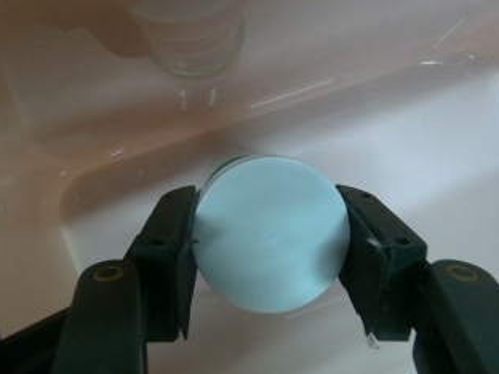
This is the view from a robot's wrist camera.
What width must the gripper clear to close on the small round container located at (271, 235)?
Approximately 0.04 m.
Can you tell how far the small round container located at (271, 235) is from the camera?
Close to 0.09 m.
